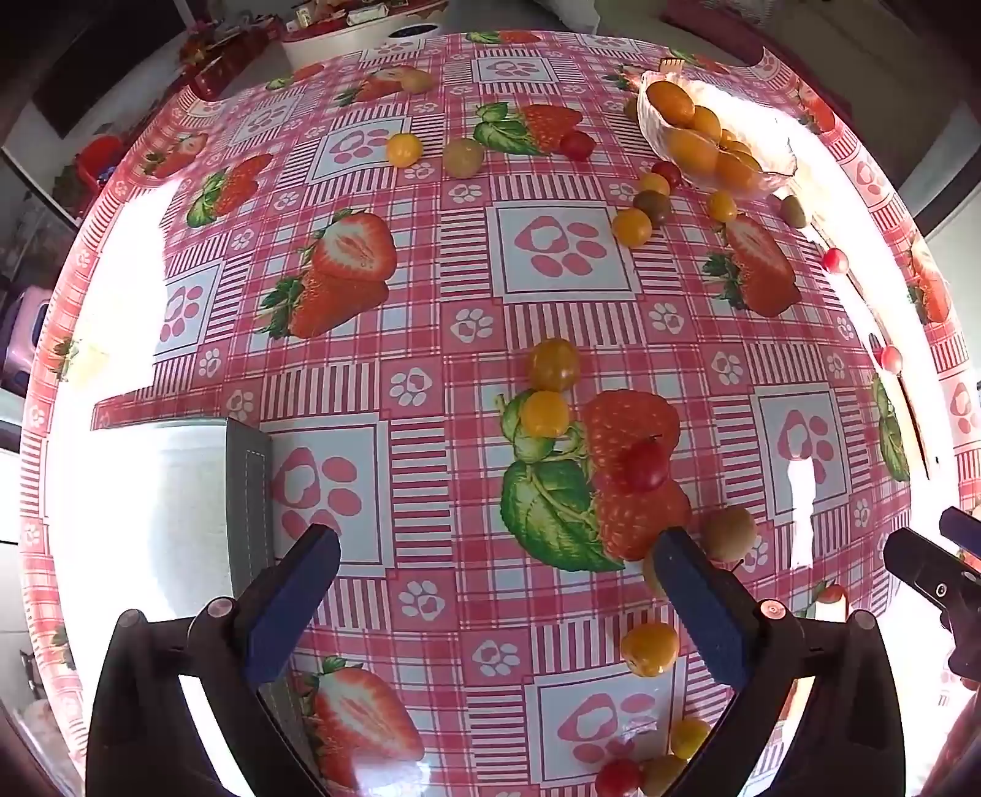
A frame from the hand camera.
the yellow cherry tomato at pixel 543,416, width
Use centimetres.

2.0

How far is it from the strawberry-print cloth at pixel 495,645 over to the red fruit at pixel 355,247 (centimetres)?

21.5

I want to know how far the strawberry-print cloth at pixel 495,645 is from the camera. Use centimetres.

14.0

